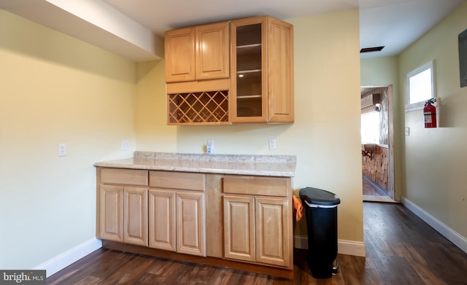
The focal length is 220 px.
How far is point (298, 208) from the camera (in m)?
1.948
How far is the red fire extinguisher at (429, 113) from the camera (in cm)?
263.3
